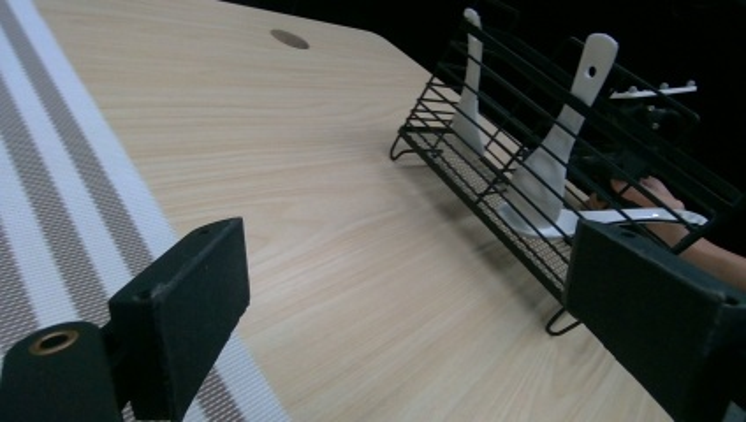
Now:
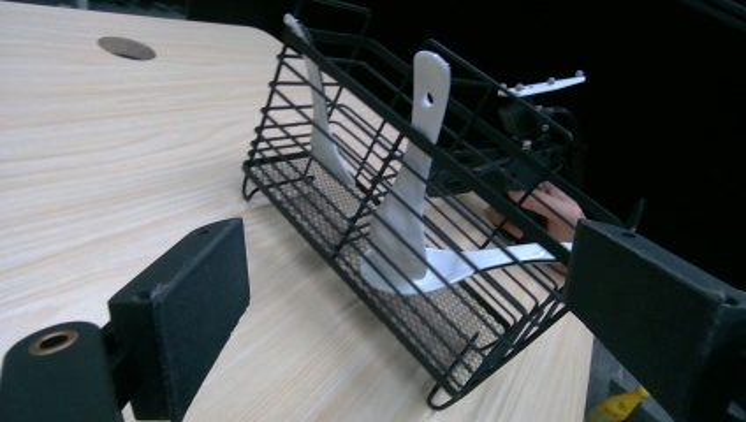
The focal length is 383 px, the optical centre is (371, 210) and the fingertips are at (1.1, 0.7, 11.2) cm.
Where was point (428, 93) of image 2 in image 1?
[592, 67]
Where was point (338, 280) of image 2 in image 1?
[473, 226]
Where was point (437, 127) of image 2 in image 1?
[593, 95]
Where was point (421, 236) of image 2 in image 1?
[561, 184]
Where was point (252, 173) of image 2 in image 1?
[408, 136]
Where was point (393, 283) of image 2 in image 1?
[534, 224]
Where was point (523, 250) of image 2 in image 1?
[637, 212]
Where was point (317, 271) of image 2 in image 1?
[452, 220]
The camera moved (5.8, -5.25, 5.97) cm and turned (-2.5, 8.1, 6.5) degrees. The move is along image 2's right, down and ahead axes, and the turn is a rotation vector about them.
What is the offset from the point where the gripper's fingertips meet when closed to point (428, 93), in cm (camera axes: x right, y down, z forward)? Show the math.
Match in image 1: (592, 67)
Lens distortion: small
Corrected for the turn = (592, 67) rotated by (2.5, -8.1, -6.5) degrees = (511, 37)
Disparity in x = 511 − 428 = 83 px
Pixels from centre = 511 − 371 = 140 px
Depth = (focal length × move right − pixels from centre × move ahead) ÷ disparity = (383 × 5.8 − 140 × 5.97) ÷ 83 = (2221.4 − 835.8) ÷ 83 = 1385.6 ÷ 83 = 16.7 cm
Right of the camera = (x − centre x) × depth ÷ focal length = (428 − 371) × 16.7 ÷ 383 = 2.5 cm
Down from the camera = (y − centre y) × depth ÷ focal length = (93 − 210) × 16.7 ÷ 383 = -5.1 cm
From the fingertips = (right, down, depth) − fingertips = (2.5, -5.1, 16.7) − (1.1, 0.7, 11.2) = (1.4, -5.8, 5.5) cm
Between the fingers? no
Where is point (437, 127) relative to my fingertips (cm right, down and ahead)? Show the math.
Match in image 1: (593, 95)
Lens distortion: small
Corrected for the turn = (593, 95) rotated by (2.5, -8.1, -6.5) degrees = (514, 64)
Disparity in x = 514 − 437 = 77 px
Pixels from centre = 514 − 371 = 143 px
Depth = (focal length × move right − pixels from centre × move ahead) ÷ disparity = (383 × 5.8 − 143 × 5.97) ÷ 77 = (2221.4 − 853.71) ÷ 77 = 1367.69 ÷ 77 = 17.8 cm
Right of the camera = (x − centre x) × depth ÷ focal length = (437 − 371) × 17.8 ÷ 383 = 3.1 cm
Down from the camera = (y − centre y) × depth ÷ focal length = (127 − 210) × 17.8 ÷ 383 = -3.9 cm
From the fingertips = (right, down, depth) − fingertips = (3.1, -3.9, 17.8) − (1.1, 0.7, 11.2) = (2.0, -4.6, 6.6) cm
Between the fingers? no
